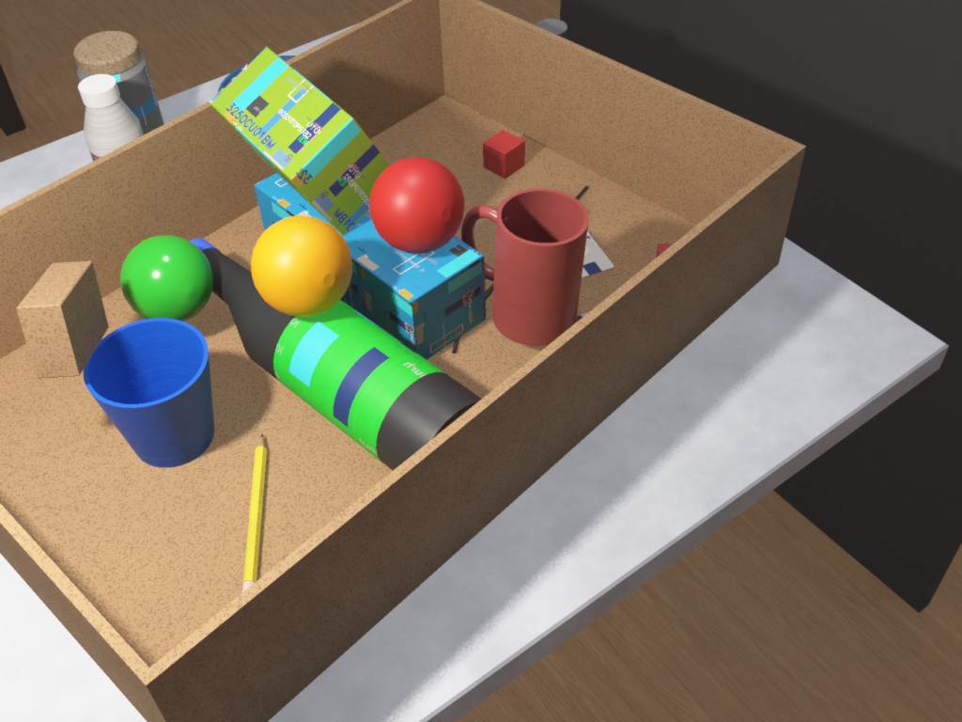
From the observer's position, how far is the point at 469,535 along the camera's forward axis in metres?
0.713

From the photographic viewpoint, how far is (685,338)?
2.710ft

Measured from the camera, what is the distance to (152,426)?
2.353 ft

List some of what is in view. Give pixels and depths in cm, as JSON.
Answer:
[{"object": "bottle", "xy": [344, 368], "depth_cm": 72.9}, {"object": "pencil", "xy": [255, 515], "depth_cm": 72.3}]

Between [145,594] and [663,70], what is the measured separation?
0.893m

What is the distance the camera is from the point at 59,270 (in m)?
0.720

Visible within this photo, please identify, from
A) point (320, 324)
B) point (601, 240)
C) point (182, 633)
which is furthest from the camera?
point (601, 240)

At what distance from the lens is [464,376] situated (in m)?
0.817

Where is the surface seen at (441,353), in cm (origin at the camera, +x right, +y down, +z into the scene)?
(-3.1, -0.6, 83.5)

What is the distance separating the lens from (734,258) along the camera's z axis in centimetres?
81.7

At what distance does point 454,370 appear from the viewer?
82.1 centimetres

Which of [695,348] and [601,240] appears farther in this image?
[601,240]

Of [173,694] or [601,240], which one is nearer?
[173,694]

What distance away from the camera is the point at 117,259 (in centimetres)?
88.2

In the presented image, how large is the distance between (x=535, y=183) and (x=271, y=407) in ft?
1.113

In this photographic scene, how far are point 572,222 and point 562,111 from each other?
8.56 inches

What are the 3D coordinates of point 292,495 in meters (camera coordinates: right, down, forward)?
(-0.132, 0.094, 0.744)

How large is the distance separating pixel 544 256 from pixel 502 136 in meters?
0.269
